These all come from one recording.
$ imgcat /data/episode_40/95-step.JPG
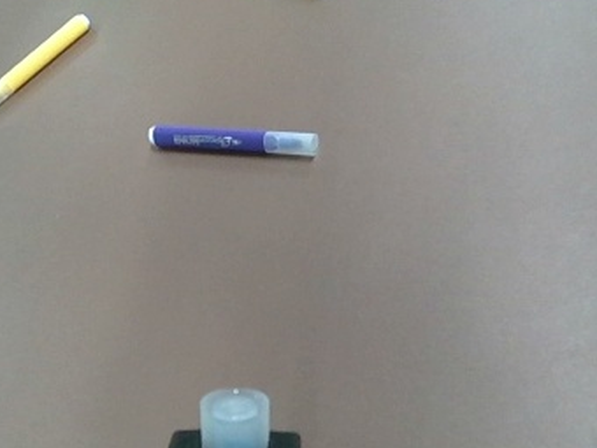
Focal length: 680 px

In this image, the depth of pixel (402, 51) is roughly 20 inches.
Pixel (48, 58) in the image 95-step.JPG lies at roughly 24 inches from the camera.
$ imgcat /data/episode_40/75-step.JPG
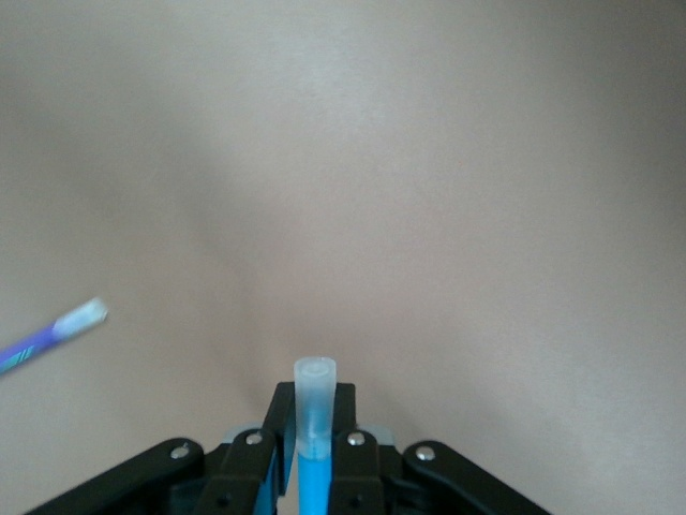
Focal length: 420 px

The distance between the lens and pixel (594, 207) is 11 inches.
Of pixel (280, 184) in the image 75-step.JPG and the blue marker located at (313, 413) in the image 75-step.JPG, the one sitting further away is pixel (280, 184) in the image 75-step.JPG.
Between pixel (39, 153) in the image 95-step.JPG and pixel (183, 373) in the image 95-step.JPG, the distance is 10 inches.
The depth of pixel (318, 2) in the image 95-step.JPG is 22 inches.
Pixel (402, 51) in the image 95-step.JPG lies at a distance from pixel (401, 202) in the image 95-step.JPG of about 5 inches.
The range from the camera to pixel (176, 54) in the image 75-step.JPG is 12 inches.
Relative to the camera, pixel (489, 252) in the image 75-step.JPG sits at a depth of 11 inches.
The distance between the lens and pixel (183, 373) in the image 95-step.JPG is 15 inches.
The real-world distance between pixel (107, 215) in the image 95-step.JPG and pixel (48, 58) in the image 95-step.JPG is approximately 8 inches.
